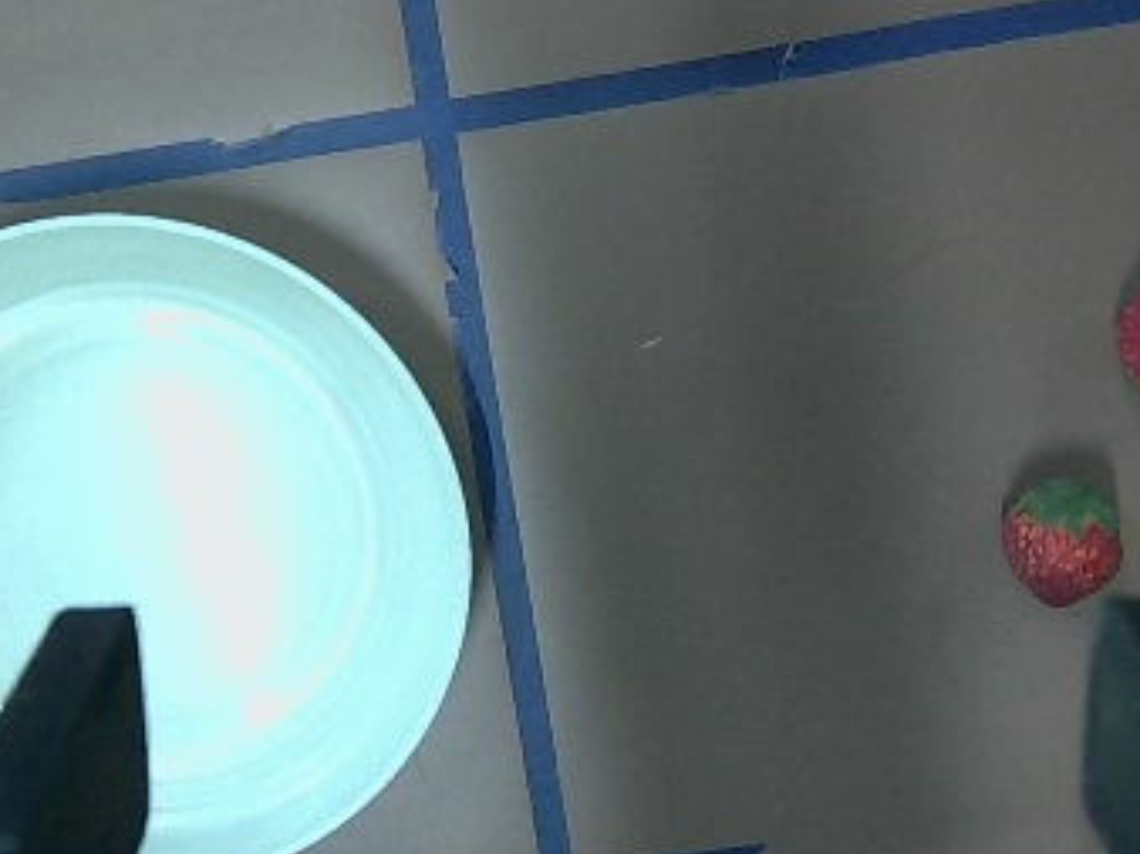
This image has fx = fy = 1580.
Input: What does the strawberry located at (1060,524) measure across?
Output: 0.030 m
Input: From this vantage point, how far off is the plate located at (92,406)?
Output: 0.454 m
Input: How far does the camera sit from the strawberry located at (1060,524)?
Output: 0.435 m
